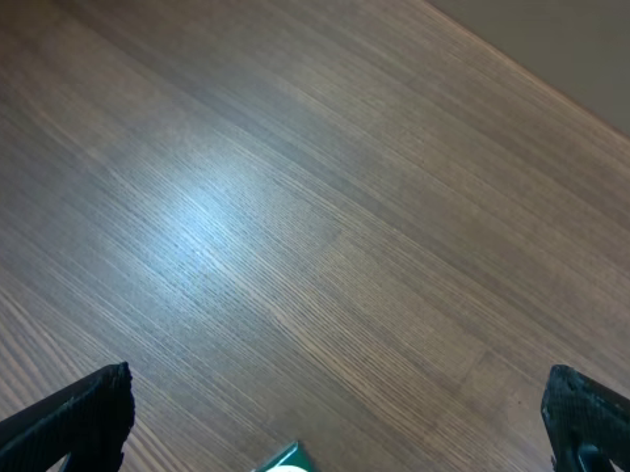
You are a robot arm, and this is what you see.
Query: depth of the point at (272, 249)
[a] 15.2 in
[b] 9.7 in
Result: a
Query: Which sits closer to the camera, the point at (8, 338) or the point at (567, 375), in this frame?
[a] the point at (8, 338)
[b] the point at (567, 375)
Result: b
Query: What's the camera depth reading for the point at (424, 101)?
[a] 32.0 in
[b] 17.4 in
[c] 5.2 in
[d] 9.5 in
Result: b
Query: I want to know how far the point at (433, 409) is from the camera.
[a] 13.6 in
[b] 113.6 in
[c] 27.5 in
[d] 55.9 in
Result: a
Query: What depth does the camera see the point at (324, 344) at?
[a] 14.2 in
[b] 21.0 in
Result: a
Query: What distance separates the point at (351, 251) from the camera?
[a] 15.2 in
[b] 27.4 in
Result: a
